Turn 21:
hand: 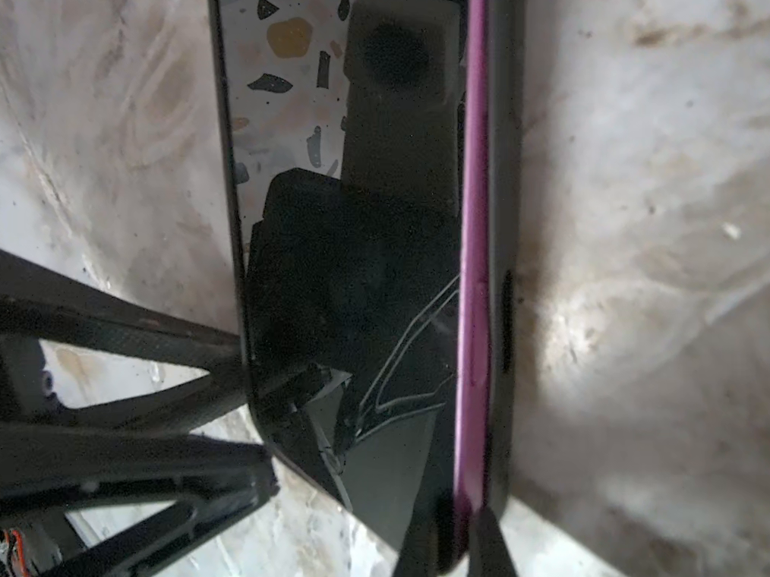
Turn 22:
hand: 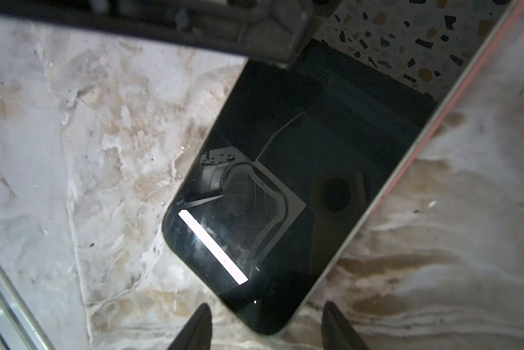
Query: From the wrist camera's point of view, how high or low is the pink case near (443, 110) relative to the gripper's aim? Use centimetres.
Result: 7.6 centimetres up
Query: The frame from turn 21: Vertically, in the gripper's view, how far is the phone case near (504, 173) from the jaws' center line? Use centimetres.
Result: 5.9 centimetres up
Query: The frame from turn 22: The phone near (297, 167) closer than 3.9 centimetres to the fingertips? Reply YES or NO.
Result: NO
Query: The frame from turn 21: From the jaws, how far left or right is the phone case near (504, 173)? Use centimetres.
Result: 1.0 centimetres right
